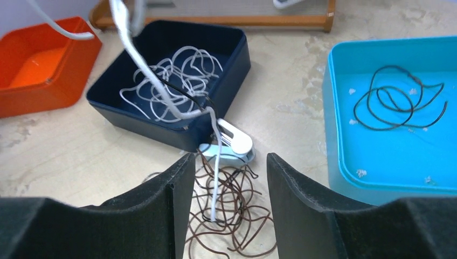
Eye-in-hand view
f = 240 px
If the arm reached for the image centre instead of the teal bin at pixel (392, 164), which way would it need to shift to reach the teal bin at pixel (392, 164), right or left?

Right.

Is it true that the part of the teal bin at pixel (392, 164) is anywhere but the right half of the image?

No.

